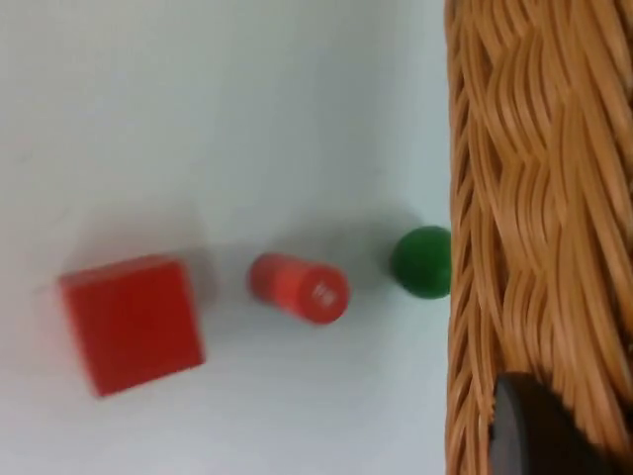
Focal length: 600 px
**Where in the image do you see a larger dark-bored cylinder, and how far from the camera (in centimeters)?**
I don't see the larger dark-bored cylinder anywhere in the frame.

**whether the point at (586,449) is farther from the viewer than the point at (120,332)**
Nope

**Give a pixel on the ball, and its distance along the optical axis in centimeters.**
(422,260), 35.6 cm

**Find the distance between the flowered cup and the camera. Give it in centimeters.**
I don't see the flowered cup anywhere in the frame.

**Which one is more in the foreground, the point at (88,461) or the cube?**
The cube

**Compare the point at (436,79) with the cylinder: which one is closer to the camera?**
The cylinder

